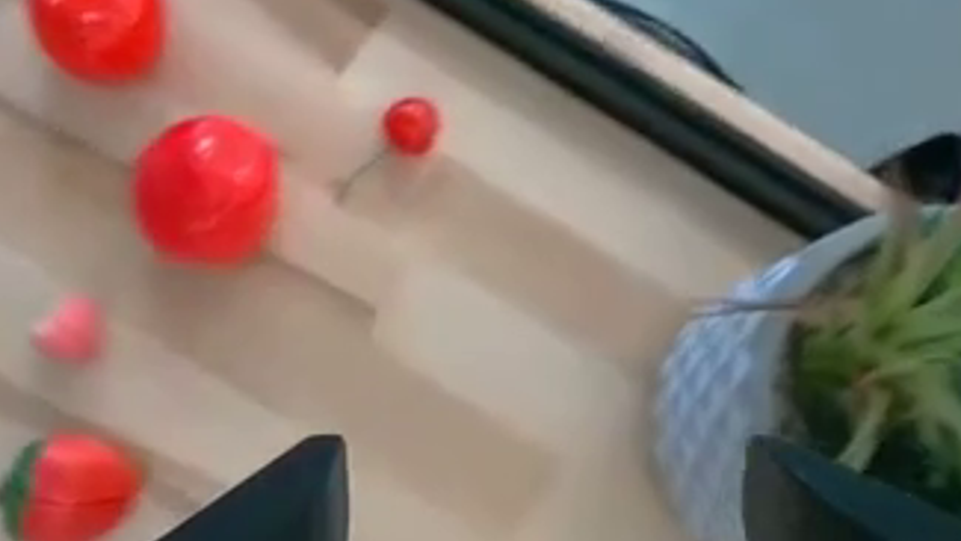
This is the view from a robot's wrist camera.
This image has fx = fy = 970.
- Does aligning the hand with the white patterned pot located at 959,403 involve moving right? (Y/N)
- Y
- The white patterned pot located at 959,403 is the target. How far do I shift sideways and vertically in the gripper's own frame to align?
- right by 115 millimetres, down by 55 millimetres
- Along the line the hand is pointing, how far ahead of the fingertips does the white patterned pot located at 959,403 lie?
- 131 millimetres
